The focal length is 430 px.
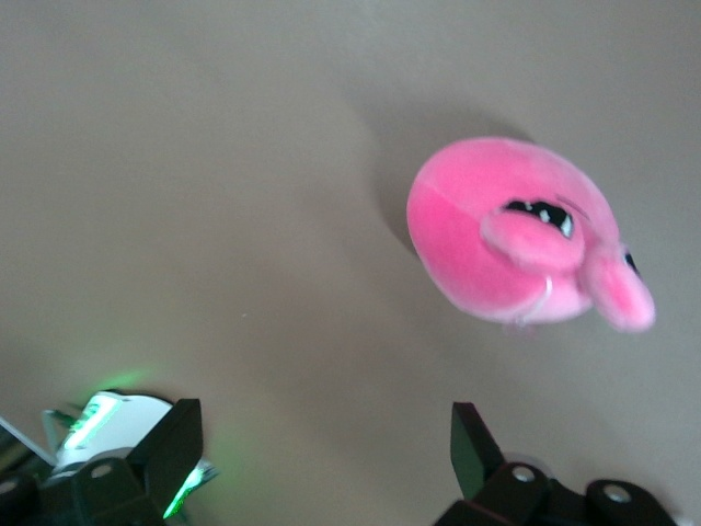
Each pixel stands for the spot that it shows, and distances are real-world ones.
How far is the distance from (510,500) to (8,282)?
60.5 cm

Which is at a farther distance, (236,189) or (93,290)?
(93,290)

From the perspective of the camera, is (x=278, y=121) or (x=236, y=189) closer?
(x=278, y=121)

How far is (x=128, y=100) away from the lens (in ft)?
1.36

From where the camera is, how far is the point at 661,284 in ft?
1.39

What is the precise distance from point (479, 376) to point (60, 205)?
1.651 ft

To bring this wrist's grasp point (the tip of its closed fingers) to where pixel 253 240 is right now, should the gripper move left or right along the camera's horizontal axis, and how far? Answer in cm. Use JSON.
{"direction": "left", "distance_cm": 9.6}

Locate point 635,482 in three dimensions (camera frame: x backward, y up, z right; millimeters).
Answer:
(-516, -264, 346)

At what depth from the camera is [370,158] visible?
409 millimetres

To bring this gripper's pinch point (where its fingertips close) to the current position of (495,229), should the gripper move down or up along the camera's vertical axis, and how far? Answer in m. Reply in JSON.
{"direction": "up", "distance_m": 0.087}

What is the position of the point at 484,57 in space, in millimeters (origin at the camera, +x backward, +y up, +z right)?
(-370, 184, 115)

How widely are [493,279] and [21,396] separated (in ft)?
2.05

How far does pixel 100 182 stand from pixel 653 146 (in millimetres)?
545

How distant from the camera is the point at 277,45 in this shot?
1.258 ft

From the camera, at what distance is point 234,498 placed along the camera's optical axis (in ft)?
1.95

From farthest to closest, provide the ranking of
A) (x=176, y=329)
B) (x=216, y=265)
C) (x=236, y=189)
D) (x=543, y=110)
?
(x=176, y=329) → (x=216, y=265) → (x=236, y=189) → (x=543, y=110)

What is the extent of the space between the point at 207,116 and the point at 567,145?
342mm

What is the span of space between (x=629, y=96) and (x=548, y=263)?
213 mm

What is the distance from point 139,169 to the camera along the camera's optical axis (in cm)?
43.8

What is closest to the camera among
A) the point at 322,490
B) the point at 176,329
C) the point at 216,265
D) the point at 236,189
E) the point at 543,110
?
the point at 543,110

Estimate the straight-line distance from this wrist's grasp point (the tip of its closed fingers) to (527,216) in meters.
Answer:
0.18

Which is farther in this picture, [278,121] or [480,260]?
[278,121]

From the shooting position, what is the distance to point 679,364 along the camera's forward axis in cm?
45.3

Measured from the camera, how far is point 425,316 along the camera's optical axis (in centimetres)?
46.3

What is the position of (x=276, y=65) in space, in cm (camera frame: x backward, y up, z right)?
(-38.9, 18.7, -7.1)

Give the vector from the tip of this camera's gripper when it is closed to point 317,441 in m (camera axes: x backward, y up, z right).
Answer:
(-0.375, -0.158, -0.037)

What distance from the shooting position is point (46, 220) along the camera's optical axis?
1.540ft
